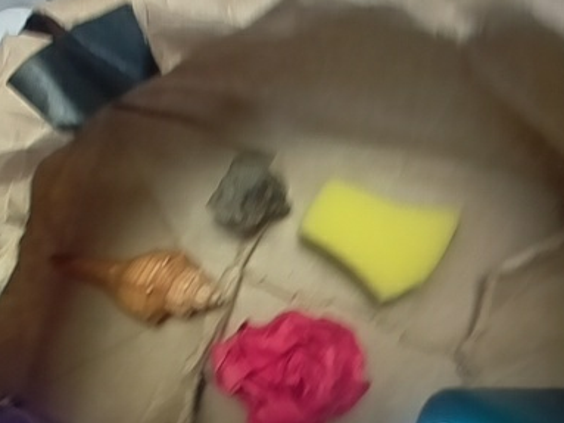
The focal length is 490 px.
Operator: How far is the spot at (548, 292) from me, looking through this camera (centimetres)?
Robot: 22 centimetres
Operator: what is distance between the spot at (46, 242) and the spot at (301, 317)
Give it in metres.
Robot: 0.13 metres
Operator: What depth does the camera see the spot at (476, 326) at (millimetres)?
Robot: 218 millimetres
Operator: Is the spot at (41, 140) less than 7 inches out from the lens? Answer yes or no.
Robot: yes
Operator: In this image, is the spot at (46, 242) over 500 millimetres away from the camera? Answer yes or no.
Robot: no
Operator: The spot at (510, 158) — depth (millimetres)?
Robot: 226 millimetres
